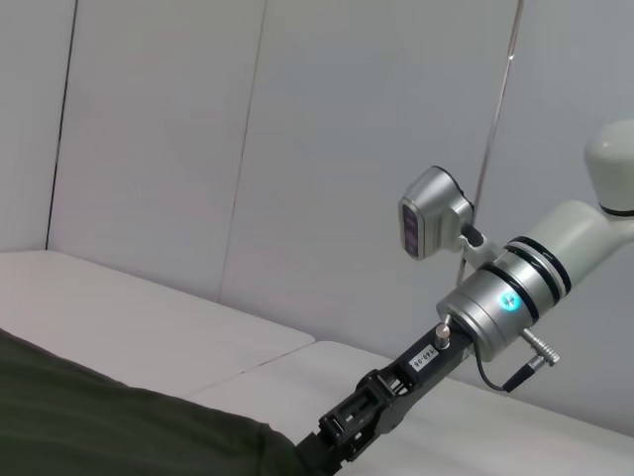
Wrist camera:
**Question:** Range to the grey panelled wall at pixel [298, 149] in centimeters? A rough figure will do.
**Answer:** around 95 centimeters

**Question:** I want the one farther from the camera, the point at [283, 419] or the point at [65, 71].
**Answer:** the point at [65, 71]

**Question:** Tell me if the point at [519, 442] is farther away than the point at [68, 106]. Reply YES or NO.
**Answer:** NO

**Question:** Tell me the distance from the camera to the point at [110, 155]. Report lengths in centimeters. A rough figure will do.
**Answer:** around 111 centimeters

**Question:** So how far away from us is the point at [271, 387] in this picture in centimeters? A rough figure will do.
**Answer:** around 70 centimeters

**Question:** The point at [147, 209] — depth in centimeters? A rough figure will do.
**Answer:** around 108 centimeters

**Question:** Determine the distance from the grey panelled wall at pixel [298, 149] to the point at [68, 106]. Report lengths in centimeters. A rough figure will do.
**Answer:** around 48 centimeters

**Question:** how far between the point at [283, 419] and the point at [147, 209]
Report lengths in centimeters. A rough figure will do.
**Answer:** around 59 centimeters

